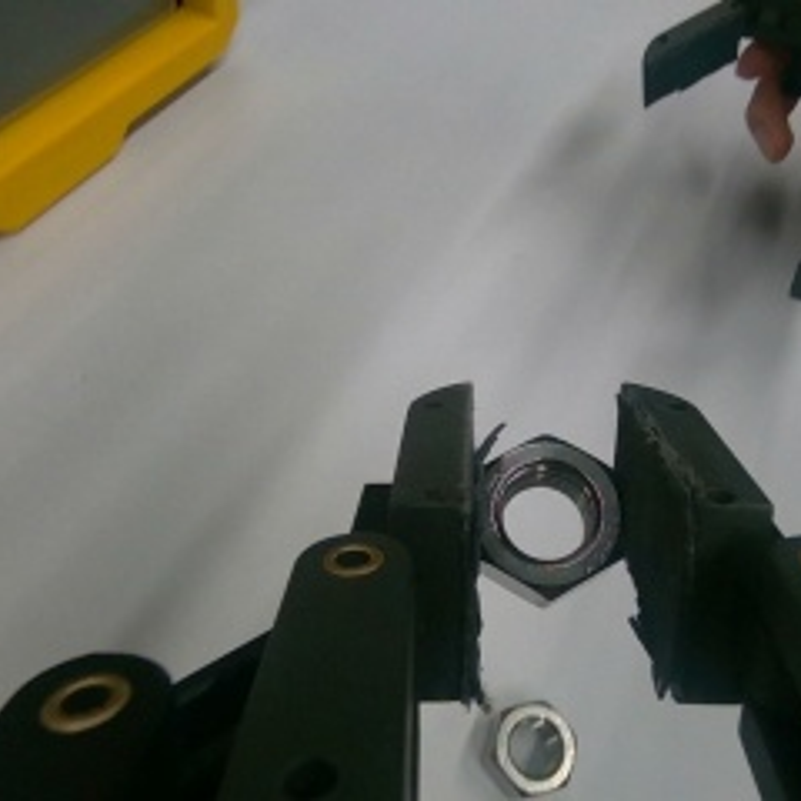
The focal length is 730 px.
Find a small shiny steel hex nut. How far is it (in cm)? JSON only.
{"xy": [528, 759], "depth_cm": 18.4}
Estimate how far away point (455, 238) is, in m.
0.280
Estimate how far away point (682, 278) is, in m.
0.298
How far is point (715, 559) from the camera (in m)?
0.076
